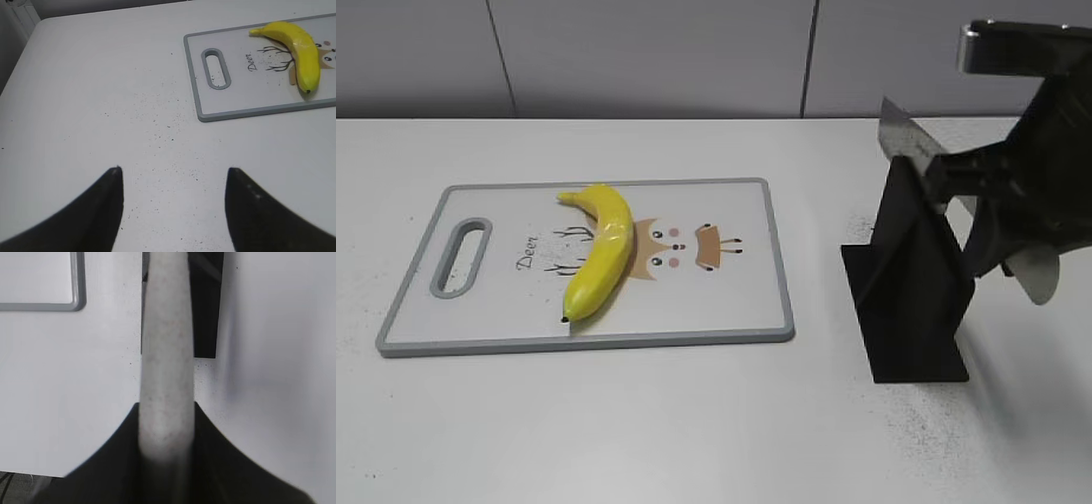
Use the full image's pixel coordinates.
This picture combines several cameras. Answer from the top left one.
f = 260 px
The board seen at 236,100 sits 32.3 centimetres from the gripper's fingertips.
